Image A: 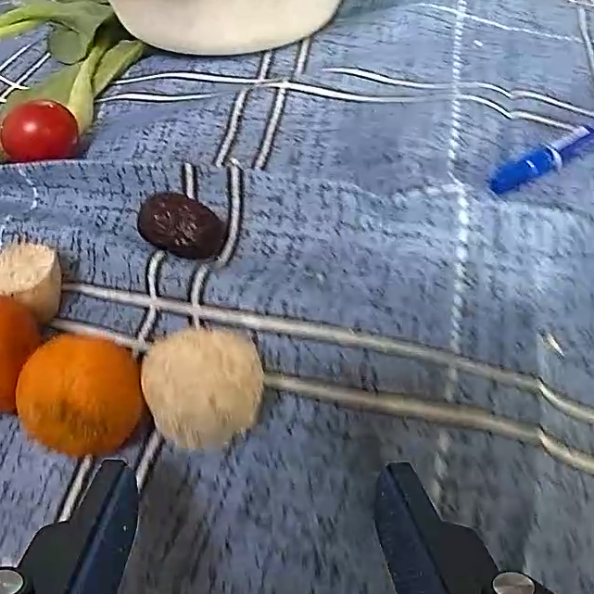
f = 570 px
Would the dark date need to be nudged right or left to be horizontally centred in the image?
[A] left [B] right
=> [B] right
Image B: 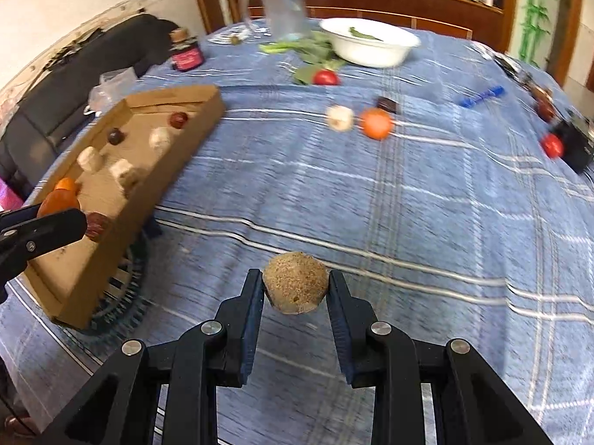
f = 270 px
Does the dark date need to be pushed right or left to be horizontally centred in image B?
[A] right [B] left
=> [B] left
